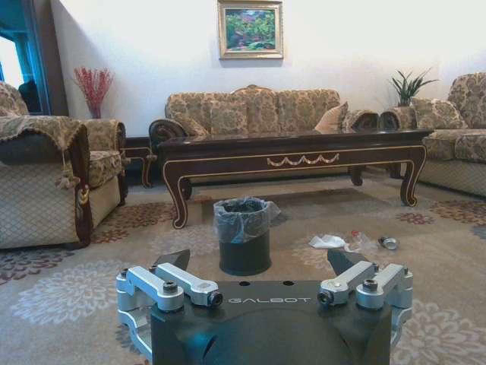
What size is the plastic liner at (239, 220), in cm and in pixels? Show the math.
Actual size ≈ 27.3 cm
Edges: (214, 224), (277, 215)
Size in pixels = √((277 - 214)² + (224 - 215)²) = 64 px
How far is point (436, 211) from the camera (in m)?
1.884
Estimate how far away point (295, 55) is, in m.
3.741
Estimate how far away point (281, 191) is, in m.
2.620
